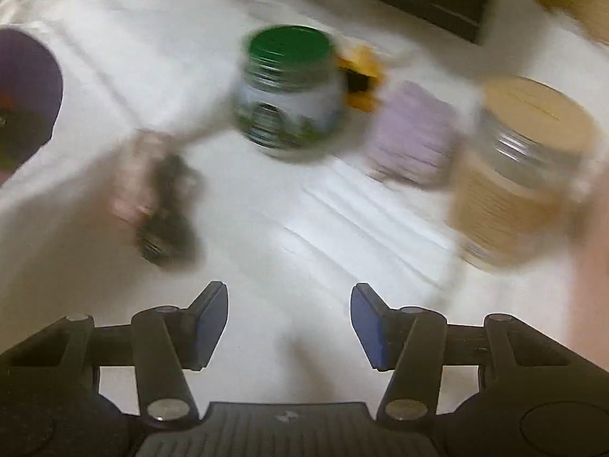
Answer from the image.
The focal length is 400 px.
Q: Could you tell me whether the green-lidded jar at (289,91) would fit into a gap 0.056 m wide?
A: No
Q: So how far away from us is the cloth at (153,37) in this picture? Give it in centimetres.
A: 39.8
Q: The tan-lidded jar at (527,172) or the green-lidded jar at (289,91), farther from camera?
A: green-lidded jar
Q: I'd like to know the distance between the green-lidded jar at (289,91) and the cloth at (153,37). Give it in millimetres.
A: 223
